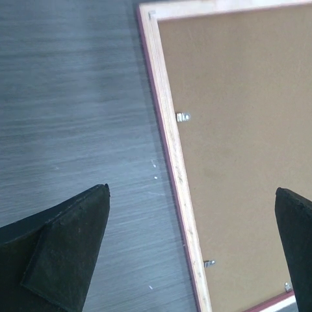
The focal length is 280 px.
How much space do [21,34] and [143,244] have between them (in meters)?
0.253

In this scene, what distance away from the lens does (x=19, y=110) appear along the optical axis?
283 millimetres

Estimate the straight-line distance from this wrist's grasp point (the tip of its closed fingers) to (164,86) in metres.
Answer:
0.173

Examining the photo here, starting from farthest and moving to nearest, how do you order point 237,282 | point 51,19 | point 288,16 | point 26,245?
point 237,282 → point 288,16 → point 51,19 → point 26,245

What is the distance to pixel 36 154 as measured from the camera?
29.7cm

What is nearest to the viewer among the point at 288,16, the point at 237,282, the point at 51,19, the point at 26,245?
the point at 26,245

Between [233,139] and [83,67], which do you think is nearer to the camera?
[83,67]

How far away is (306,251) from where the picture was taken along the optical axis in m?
0.100

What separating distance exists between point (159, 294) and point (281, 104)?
29.4 centimetres

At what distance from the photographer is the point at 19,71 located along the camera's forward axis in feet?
0.902

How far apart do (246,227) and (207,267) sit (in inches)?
3.02

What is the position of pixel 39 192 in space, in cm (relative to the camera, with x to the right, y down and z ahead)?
(-11.8, 3.8, 30.7)

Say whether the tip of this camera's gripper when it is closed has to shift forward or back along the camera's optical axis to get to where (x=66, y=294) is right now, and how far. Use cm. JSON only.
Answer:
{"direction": "back", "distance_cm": 4.2}

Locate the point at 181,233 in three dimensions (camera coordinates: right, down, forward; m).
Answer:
(0.034, 0.098, 0.357)

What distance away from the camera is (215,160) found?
1.099ft

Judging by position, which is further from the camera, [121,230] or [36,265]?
[121,230]

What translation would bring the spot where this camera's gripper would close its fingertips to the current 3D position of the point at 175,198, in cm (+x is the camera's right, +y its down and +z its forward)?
(0.5, 3.3, 19.2)

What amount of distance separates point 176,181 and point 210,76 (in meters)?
0.123

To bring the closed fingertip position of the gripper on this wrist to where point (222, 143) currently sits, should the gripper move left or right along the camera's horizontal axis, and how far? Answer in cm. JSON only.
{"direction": "right", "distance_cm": 6.0}

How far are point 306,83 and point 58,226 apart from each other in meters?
0.346

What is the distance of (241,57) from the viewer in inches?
12.19

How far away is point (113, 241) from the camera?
1.111ft

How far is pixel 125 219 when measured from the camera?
0.335m

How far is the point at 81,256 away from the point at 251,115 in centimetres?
27.2

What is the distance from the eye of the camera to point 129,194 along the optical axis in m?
0.329

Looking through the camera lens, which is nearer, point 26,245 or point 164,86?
point 26,245

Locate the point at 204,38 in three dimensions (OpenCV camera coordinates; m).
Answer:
(0.052, -0.126, 0.296)
